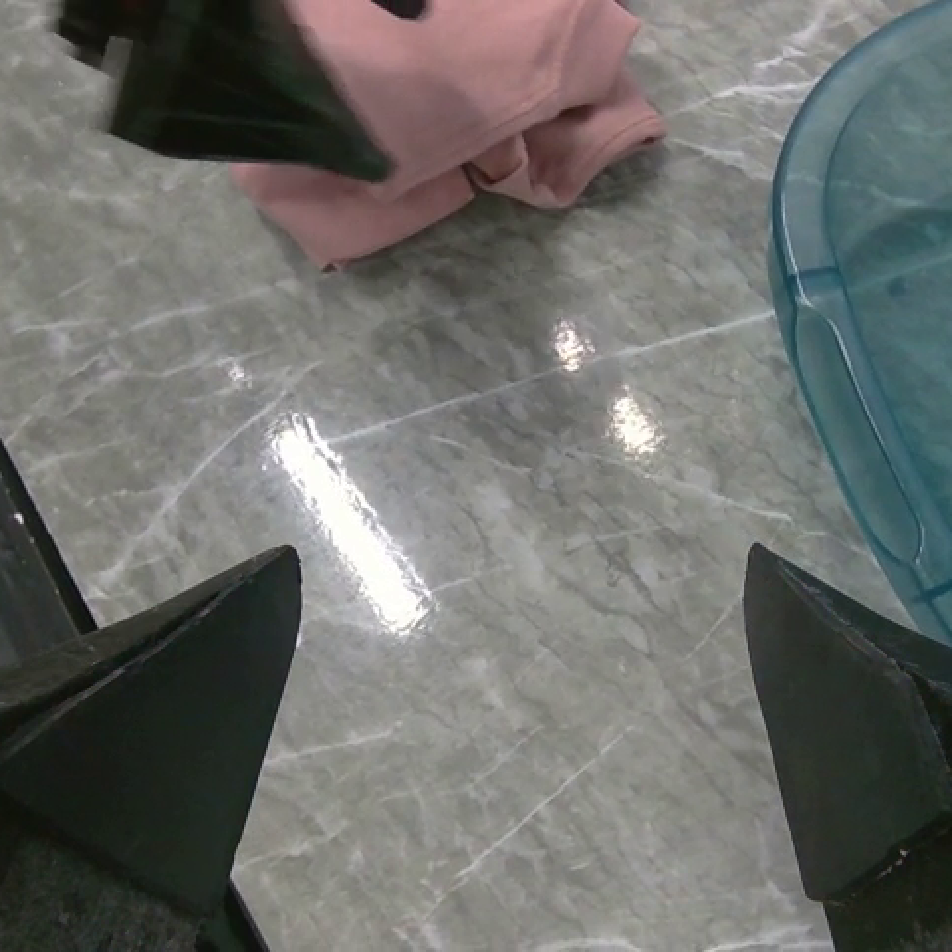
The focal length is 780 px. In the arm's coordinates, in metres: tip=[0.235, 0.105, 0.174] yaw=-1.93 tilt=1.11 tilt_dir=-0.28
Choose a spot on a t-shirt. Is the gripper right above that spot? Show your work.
T-shirt: pixel (490, 90)
Spot straight below the gripper: (598, 612)
Gap right in the picture: about -0.036 m
Gap up in the picture: about 0.200 m
Picture right, in the arm's axes = (cos(yaw), sin(yaw)) = (cos(-1.93), sin(-1.93)) = (-0.352, -0.936)
Picture up, in the arm's axes = (-sin(yaw), cos(yaw)) = (0.936, -0.352)
Move = gap right * picture right + gap up * picture up = -0.036 * (-0.352, -0.936) + 0.200 * (0.936, -0.352) = (0.200, -0.037) m
Goal = tip + move = (0.235, 0.105) + (0.200, -0.037) = (0.435, 0.068) m
Length of the move = sqrt(0.200^2 + (-0.037)^2) = 0.203 m
Lined up (within 0.02 m)? 0.203 >= 0.02, so no
